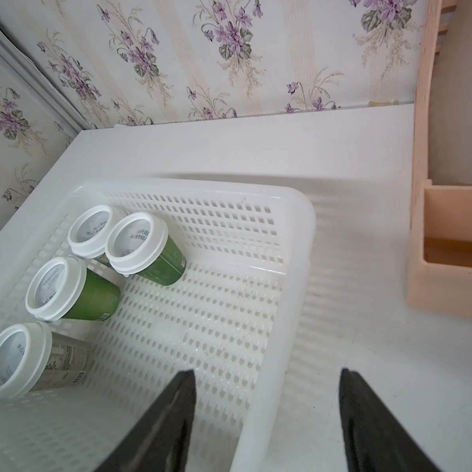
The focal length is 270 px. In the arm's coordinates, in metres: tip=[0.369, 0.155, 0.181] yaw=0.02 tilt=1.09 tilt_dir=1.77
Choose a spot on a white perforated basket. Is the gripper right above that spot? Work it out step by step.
White perforated basket: pixel (306, 244)
Where the gripper would land: (322, 410)
Gap right in the picture ≈ 0.012 m (measured in the arm's xy plane; from this camera angle, the point appears left of the landing spot)
Gap up in the picture ≈ 0.096 m
Picture right, in the arm's axes = (cos(yaw), sin(yaw)) = (cos(0.02), sin(0.02)) = (1.000, 0.020)
Picture up, in the arm's axes = (-sin(yaw), cos(yaw)) = (-0.020, 1.000)
Move = gap right × picture right + gap up × picture up = 0.012 × (1.000, 0.020) + 0.096 × (-0.020, 1.000) = (0.010, 0.096) m
New position = tip + move = (0.369, 0.155) + (0.010, 0.096) = (0.379, 0.251) m
Distance to move = √(0.010² + 0.096²) = 0.097 m
Lined up (within 0.02 m)? 0.097 ≥ 0.02, so no
